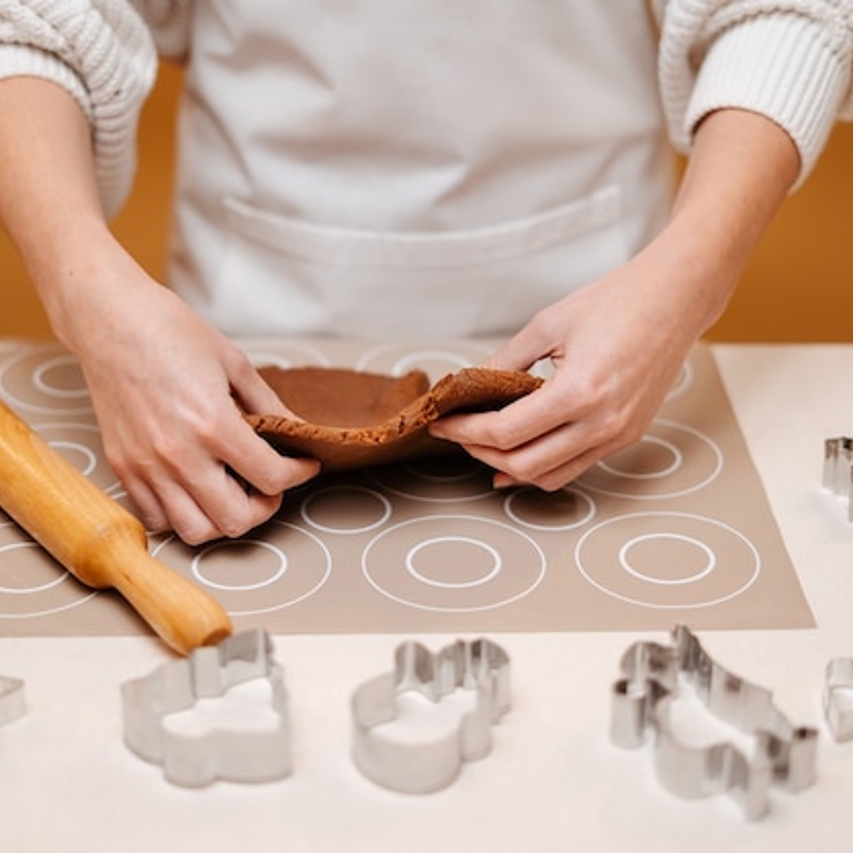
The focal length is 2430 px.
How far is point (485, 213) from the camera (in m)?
1.339
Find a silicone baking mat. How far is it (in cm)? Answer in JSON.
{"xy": [377, 528], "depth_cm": 113.8}
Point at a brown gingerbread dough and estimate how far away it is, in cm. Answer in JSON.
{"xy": [377, 412], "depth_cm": 118.9}
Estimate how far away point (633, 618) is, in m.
1.074
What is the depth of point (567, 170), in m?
1.337
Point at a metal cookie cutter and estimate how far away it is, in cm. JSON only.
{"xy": [727, 706], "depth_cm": 101.0}
